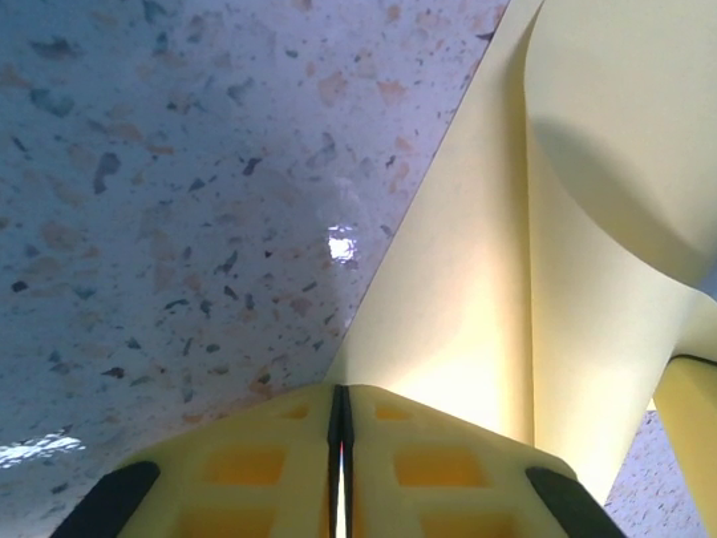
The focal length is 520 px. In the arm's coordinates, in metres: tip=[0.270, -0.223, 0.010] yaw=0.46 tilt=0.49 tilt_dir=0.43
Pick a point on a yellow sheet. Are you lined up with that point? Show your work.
Yellow sheet: pixel (542, 271)
Spot straight below the gripper: (338, 404)
Error right in the image ≈ 0.041 m
Error up in the image ≈ 0.019 m
Image right, in the arm's axes = (cos(yaw), sin(yaw)) = (cos(0.46), sin(0.46)) = (0.896, 0.444)
Image up, in the arm's axes = (-sin(yaw), cos(yaw)) = (-0.444, 0.896)
Move = error right × image right + error up × image up = 0.041 × (0.896, 0.444) + 0.019 × (-0.444, 0.896) = (0.028, 0.035) m
New position = tip + move = (0.270, -0.223) + (0.028, 0.035) = (0.298, -0.188) m
Distance to move = √(0.028² + 0.035²) = 0.045 m
Lined up (within 0.02 m)? 0.045 ≥ 0.02, so no
